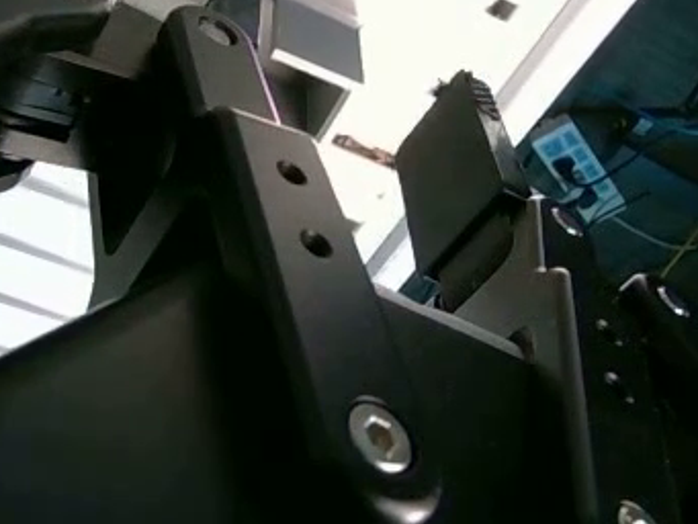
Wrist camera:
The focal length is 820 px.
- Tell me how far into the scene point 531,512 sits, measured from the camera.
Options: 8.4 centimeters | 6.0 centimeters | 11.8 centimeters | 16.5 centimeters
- 8.4 centimeters
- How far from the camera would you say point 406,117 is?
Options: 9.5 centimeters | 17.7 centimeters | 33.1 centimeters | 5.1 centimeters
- 33.1 centimeters
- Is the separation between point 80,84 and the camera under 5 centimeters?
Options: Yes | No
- No
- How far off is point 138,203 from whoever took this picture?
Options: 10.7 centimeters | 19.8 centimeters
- 10.7 centimeters
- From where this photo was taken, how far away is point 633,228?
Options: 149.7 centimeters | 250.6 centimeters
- 149.7 centimeters
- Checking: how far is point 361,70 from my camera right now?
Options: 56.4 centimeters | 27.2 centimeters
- 27.2 centimeters
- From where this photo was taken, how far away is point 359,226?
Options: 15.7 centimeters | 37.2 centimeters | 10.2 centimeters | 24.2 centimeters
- 37.2 centimeters
